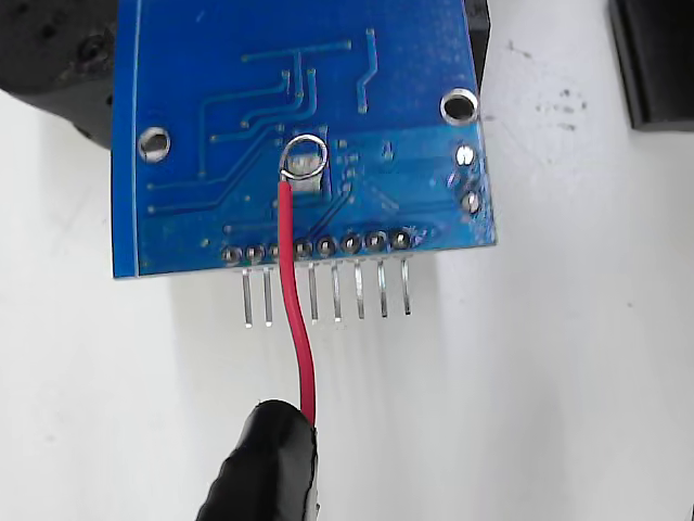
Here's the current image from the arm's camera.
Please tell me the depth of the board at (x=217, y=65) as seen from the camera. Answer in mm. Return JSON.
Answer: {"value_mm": 168}
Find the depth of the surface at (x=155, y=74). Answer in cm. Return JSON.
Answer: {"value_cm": 16.9}
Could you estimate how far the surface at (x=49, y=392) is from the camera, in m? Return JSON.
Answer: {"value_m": 0.248}
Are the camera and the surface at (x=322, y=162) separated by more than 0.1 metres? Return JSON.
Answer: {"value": true}
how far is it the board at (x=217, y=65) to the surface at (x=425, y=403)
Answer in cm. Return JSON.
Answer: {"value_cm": 12.4}
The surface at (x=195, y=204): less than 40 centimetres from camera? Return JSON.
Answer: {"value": true}
